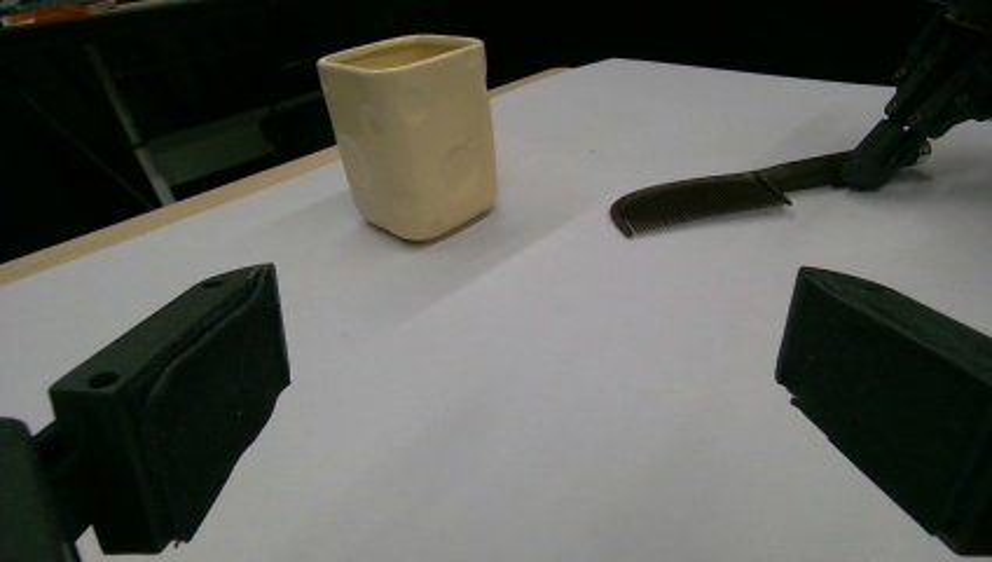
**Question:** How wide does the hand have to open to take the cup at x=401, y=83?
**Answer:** It measures about 9.8 cm.

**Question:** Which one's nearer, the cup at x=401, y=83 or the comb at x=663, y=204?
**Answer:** The cup is closer to the camera.

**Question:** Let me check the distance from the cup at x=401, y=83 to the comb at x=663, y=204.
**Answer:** About 18.8 cm.

